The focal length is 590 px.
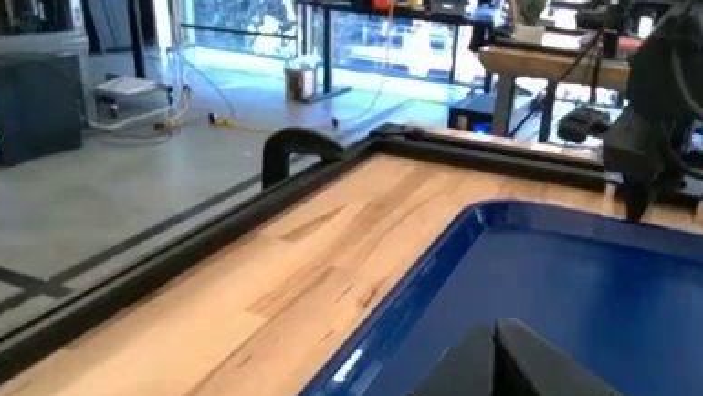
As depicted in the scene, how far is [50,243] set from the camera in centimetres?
217.9

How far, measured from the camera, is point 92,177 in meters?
2.76

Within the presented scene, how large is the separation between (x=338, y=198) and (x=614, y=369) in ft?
1.15

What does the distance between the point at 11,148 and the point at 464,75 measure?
2.51 m

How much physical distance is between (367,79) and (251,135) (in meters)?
1.10

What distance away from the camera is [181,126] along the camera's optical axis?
3544mm

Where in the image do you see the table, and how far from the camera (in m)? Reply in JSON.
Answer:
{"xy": [283, 283], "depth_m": 0.467}

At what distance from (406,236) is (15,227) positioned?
2136 millimetres

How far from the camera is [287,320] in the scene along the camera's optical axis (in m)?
0.42

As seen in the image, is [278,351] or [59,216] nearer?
[278,351]

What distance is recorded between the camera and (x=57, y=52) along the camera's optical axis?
10.484ft

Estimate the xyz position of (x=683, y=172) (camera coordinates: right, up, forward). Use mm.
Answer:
(294, 24, 491)

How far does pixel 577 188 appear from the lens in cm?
70.7

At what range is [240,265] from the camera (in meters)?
0.49

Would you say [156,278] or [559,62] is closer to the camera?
[156,278]

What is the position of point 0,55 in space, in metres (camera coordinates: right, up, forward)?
(-1.550, 0.628, 2.931)

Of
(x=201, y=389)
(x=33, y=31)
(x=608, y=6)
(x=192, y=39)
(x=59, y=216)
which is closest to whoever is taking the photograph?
(x=201, y=389)

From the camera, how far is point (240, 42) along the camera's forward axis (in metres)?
4.53
